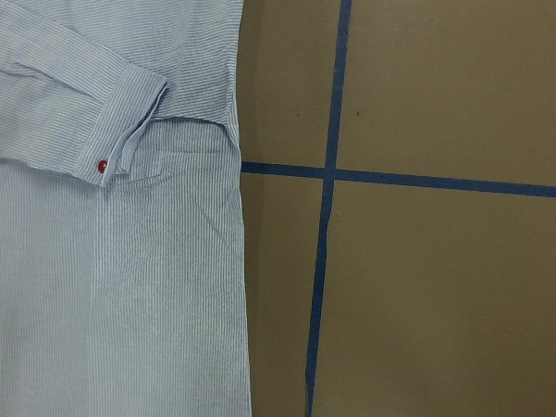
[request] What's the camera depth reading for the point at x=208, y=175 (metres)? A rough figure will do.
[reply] 0.40
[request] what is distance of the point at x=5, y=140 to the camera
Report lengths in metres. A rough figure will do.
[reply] 0.41
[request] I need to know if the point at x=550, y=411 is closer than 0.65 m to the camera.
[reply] Yes.
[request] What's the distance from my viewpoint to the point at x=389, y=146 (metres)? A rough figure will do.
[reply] 0.39
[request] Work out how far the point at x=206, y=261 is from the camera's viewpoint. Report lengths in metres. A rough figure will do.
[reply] 0.40
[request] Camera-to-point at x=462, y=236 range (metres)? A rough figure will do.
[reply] 0.39
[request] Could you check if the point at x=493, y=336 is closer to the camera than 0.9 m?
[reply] Yes.
